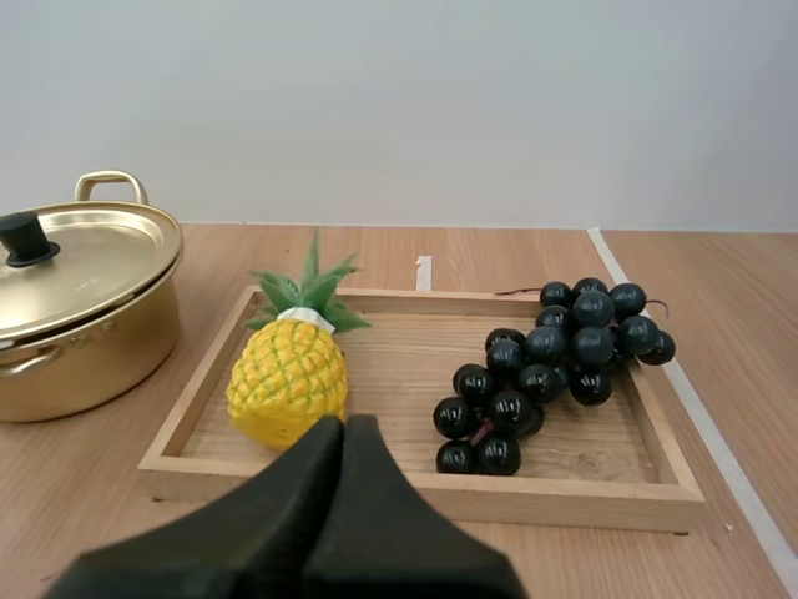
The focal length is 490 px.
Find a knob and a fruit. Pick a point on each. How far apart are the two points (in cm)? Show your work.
Knob: pixel (26, 242), depth ~ 28.0 cm
Fruit: pixel (455, 454), depth ~ 23.4 cm
Difference across the image ~ 26.8 cm
Depth difference = 28.0 - 23.4 = 4.6 cm
Total distance = sqrt(difference across the image**2 + depth difference**2) = sqrt(26.8**2 + 4.6**2) = 27.2 cm
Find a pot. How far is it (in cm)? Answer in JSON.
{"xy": [87, 268], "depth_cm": 28.5}
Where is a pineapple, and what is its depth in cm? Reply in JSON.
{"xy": [289, 383], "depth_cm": 22.3}
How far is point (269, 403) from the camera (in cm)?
22.0
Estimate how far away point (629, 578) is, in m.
0.21
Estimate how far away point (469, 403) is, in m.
0.25
